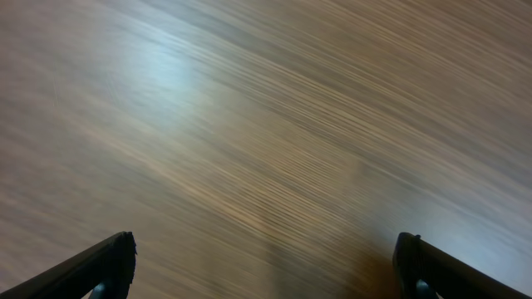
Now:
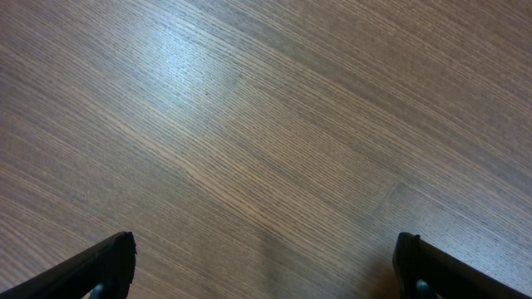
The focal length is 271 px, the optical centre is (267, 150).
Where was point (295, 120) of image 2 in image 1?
[278, 122]
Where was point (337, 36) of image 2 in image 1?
[313, 38]
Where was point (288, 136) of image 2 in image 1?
[273, 139]
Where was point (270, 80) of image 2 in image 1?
[251, 86]
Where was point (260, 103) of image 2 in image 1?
[243, 108]
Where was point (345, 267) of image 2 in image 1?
[341, 267]
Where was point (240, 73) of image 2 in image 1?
[221, 81]
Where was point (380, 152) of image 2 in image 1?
[366, 147]
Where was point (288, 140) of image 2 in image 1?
[273, 143]
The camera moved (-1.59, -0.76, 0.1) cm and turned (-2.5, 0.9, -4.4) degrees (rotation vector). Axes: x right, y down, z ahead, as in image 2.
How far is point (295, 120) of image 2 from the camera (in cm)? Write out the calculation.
In image 1: (278, 122)
Lens distortion: small
Without the rotation = (278, 122) rotated by (2.5, -0.9, 4.4) degrees = (276, 111)
Shift in x = 276 - 295 = -19 px
Pixels from centre = 276 - 267 = 9 px
Depth = (focal length · move right - pixels from centre · move ahead) / shift = (271 · (-1.59) - 9 · 0.1) / (-19) = (-430.89 - 0.9) / (-19) = -431.79 / (-19) = 22.7 cm
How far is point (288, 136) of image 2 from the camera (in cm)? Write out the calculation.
In image 1: (273, 139)
Lens distortion: small
Without the rotation = (273, 139) rotated by (2.5, -0.9, 4.4) degrees = (270, 127)
Shift in x = 270 - 288 = -18 px
Pixels from centre = 270 - 267 = 3 px
Depth = (focal length · move right - pixels from centre · move ahead) / shift = (271 · (-1.59) - 3 · 0.1) / (-18) = (-430.89 - 0.3) / (-18) = -431.19 / (-18) = 24.0 cm
